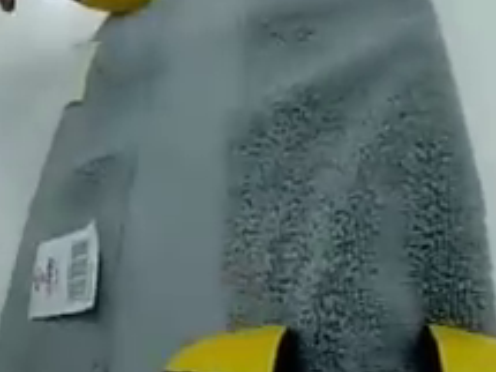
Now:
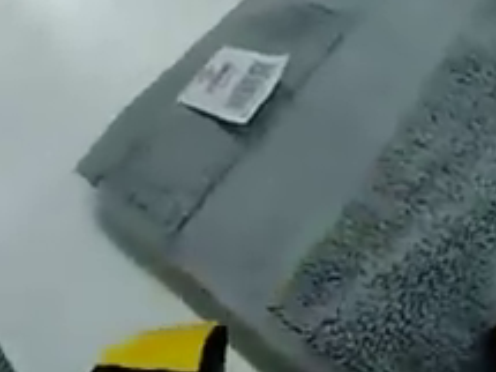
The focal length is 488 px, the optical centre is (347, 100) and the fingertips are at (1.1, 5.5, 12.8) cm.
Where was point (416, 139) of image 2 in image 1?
[244, 229]
